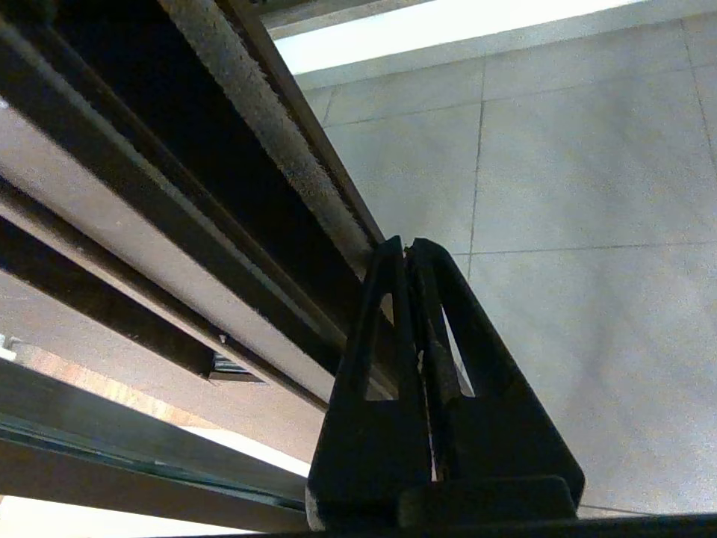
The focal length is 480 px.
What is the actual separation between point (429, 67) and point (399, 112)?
181 mm

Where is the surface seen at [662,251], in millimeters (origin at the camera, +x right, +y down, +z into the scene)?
(645, -37, 1001)

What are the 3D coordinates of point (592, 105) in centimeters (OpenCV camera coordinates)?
(60.6, -42.1, 122.6)

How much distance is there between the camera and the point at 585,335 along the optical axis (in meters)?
0.991

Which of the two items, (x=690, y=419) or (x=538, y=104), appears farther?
(x=538, y=104)

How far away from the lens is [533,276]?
1.093 m

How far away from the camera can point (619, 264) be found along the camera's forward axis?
1.025m

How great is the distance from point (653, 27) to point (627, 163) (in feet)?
1.447

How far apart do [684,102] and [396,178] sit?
0.739 metres

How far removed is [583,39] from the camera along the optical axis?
1317mm

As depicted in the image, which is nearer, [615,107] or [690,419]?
[690,419]

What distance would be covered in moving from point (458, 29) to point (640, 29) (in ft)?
1.684

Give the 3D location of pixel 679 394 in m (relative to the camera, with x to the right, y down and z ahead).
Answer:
(0.602, 0.235, 0.880)

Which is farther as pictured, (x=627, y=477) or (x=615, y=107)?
(x=615, y=107)

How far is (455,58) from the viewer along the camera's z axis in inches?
59.71

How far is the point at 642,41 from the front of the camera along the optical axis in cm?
125.2

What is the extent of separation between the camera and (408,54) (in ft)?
5.257

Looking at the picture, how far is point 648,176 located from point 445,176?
0.492 metres

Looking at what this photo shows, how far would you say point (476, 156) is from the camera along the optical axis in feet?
4.301

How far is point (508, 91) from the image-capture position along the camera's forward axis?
53.28 inches

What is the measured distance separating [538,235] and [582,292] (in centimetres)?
17.5
